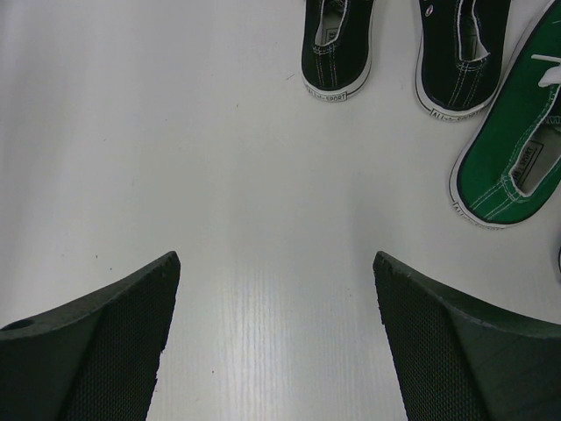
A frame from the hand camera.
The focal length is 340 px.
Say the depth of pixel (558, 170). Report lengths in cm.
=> 23.0
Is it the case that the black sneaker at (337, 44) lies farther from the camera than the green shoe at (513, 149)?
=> Yes
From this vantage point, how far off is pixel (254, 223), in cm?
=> 32.5
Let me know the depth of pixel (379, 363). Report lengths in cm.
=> 27.1
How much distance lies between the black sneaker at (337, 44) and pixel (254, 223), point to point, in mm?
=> 168
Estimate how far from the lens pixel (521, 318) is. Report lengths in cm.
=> 7.8
